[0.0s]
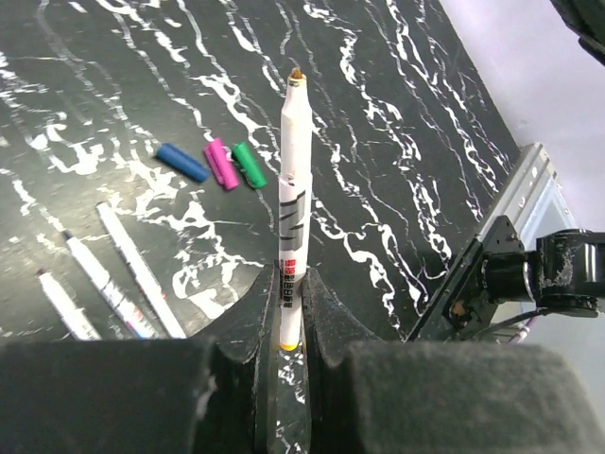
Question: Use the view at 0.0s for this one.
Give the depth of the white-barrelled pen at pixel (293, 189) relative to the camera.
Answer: Roughly 11.3 cm.

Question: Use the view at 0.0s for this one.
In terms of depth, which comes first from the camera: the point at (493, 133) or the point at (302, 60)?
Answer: The point at (302, 60).

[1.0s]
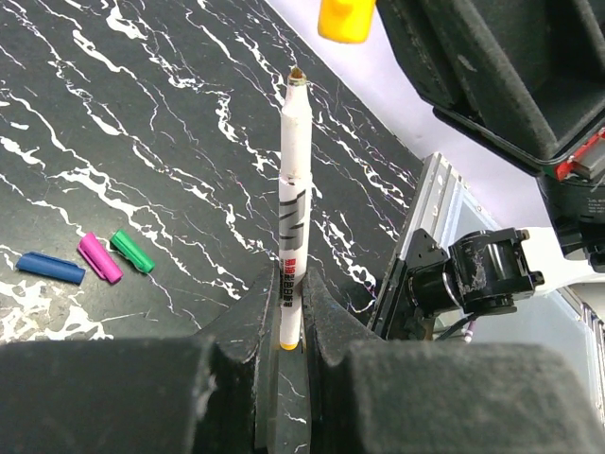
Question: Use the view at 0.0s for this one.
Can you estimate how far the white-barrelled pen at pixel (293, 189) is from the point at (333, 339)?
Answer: Roughly 4.9 cm.

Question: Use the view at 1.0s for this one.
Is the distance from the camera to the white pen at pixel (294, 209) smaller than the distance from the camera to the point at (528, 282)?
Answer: Yes.

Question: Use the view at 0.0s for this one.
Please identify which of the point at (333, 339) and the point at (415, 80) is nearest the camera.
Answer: The point at (333, 339).

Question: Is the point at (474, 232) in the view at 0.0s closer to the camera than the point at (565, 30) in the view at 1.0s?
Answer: No.

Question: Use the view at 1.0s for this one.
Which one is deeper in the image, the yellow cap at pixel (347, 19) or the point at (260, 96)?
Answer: The point at (260, 96).

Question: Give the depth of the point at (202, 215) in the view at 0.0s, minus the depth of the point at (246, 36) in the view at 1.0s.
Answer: -19.3 cm.

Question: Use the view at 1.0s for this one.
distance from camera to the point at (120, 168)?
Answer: Roughly 32.7 cm.

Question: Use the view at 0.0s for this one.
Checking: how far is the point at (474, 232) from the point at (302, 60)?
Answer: Roughly 31.2 cm.

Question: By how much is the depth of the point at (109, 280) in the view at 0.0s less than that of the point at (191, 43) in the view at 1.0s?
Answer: 18.3 cm.

